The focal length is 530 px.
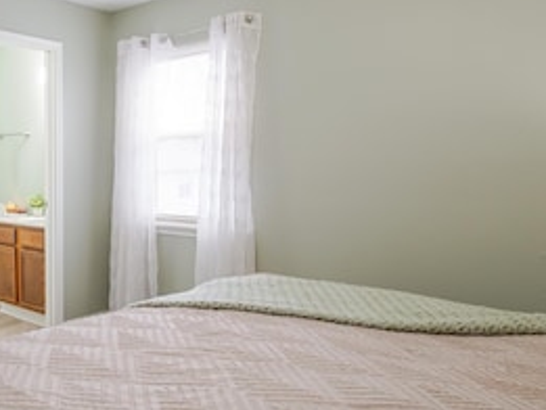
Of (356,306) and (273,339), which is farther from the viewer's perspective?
(356,306)

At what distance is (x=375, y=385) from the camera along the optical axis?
1.48m

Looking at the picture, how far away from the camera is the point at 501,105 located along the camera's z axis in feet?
9.50

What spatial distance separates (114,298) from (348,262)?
171 cm

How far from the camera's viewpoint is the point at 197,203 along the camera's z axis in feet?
12.0

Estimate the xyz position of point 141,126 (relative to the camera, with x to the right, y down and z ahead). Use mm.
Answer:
(-971, -572, 3720)

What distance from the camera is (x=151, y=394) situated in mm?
1281

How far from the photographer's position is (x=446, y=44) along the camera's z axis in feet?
9.74

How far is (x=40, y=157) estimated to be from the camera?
4.42m

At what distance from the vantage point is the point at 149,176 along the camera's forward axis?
3755mm

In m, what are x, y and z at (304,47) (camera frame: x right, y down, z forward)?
(0.14, -0.95, 3.27)

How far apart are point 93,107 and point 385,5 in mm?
2157

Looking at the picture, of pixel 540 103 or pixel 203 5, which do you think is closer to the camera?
pixel 540 103

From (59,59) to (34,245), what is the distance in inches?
58.5

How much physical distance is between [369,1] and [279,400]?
7.96 feet

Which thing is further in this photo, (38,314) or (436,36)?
(38,314)

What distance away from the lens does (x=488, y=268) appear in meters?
2.97

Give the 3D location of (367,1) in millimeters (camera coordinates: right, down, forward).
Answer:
(464, -1133, 3109)

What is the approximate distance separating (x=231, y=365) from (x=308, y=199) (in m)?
1.89

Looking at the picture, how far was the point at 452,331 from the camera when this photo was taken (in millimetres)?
2036

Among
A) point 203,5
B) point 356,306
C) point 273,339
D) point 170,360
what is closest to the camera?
point 170,360

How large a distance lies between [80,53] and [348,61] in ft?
6.43

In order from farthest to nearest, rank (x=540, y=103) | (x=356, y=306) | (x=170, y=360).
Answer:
1. (x=540, y=103)
2. (x=356, y=306)
3. (x=170, y=360)
